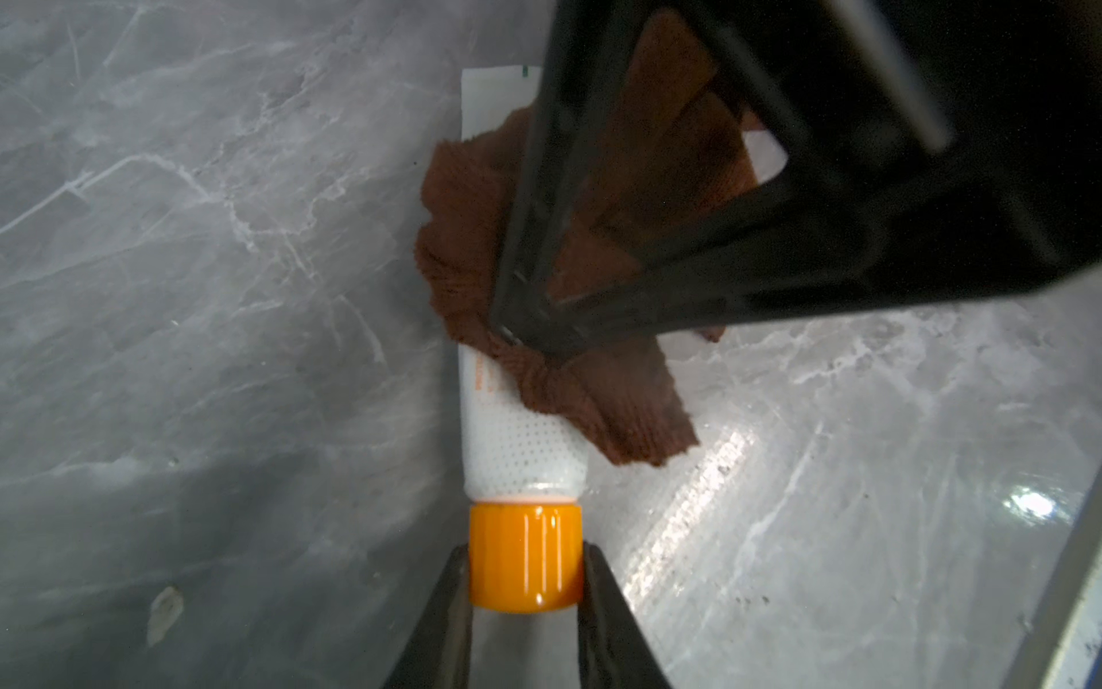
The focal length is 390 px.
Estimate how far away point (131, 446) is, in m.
0.117
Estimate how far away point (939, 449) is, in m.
0.130
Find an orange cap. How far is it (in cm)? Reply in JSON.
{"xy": [526, 539], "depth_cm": 8.8}
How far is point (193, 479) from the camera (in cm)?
11.5
